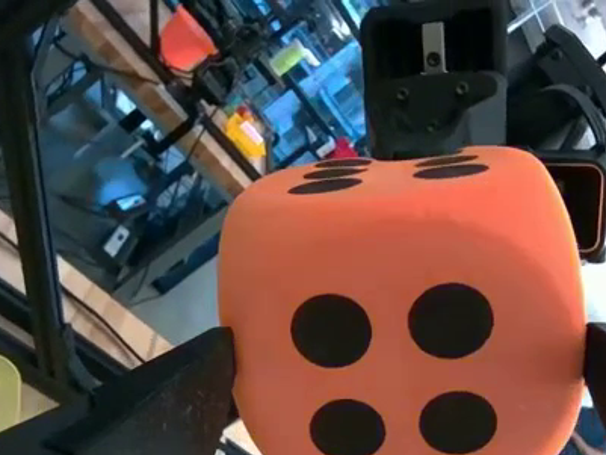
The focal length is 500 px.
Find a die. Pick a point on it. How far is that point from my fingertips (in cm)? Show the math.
Where the fingertips would meet: pixel (421, 353), depth ≈ 10.9 cm
Die: pixel (401, 297), depth ≈ 10.0 cm
Ahead = object depth − fingertip depth = 10.0 − 10.9 = -0.9 cm
Right of the fingertips ≈ -0.5 cm
Down from the fingertips ≈ -1.3 cm
Straight-line distance = √(ahead² + right² + down²) = √((-0.9)² + (-0.5)² + (-1.3)²) = 1.7 cm
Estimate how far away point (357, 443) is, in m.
0.109
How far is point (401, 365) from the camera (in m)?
0.104
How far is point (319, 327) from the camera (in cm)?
10.3
